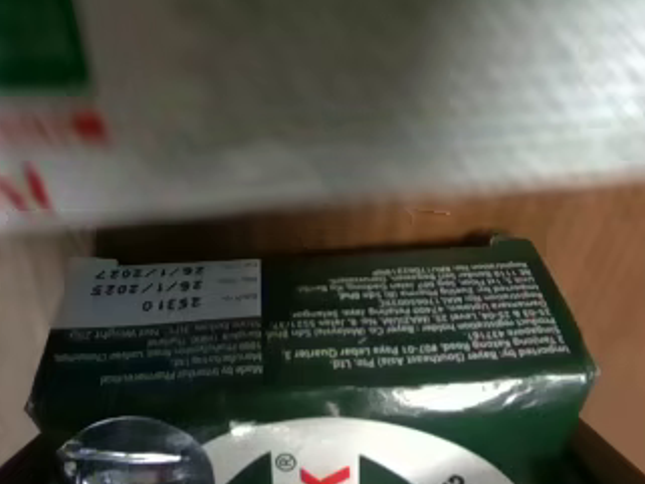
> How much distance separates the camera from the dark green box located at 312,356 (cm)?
around 6.8 cm
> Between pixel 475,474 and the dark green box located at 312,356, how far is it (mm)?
around 22 mm
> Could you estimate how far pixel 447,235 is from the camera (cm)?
around 9.9 cm
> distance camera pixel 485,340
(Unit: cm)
around 7.1 cm
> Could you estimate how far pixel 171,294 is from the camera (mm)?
around 75 mm
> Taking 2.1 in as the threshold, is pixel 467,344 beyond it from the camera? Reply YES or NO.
YES
